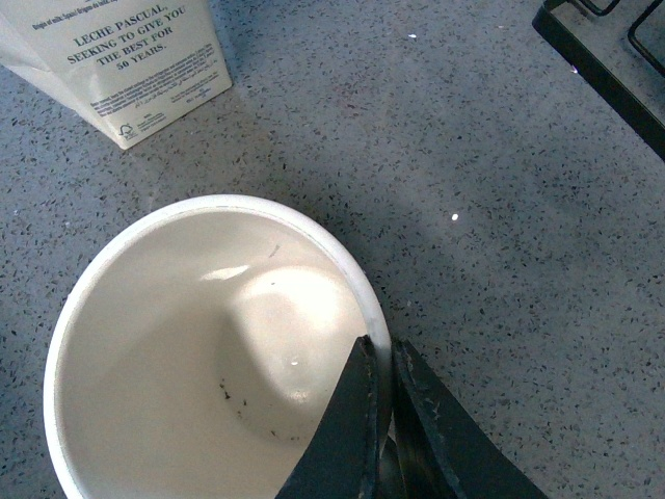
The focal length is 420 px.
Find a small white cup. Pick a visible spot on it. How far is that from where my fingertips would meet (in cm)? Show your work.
Where the fingertips would meet: pixel (365, 347), depth ≈ 10.0 cm
Small white cup: pixel (209, 327), depth ≈ 16.3 cm
Forward = object depth - fingertip depth = 16.3 - 10.0 = 6.3 cm
Right of the fingertips ≈ -5.7 cm
Down from the fingertips ≈ 0.6 cm
Straight-line distance = sqrt(forward^2 + right^2 + down^2) = sqrt(6.3^2 + (-5.7)^2 + 0.6^2) = 8.5 cm
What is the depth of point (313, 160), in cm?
22.9
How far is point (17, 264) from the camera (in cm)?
21.2
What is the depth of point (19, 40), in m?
0.157
